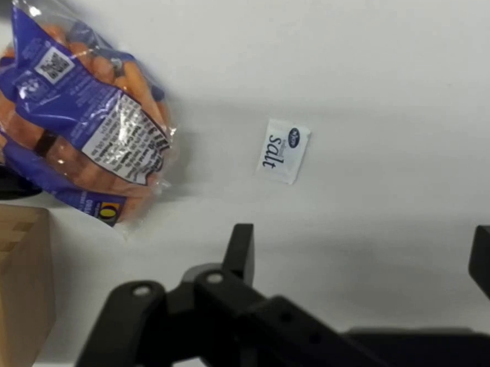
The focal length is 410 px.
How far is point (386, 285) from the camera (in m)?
0.31
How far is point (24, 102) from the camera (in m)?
0.18
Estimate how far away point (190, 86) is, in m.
0.23
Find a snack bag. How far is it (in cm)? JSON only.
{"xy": [62, 111], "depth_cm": 18.7}
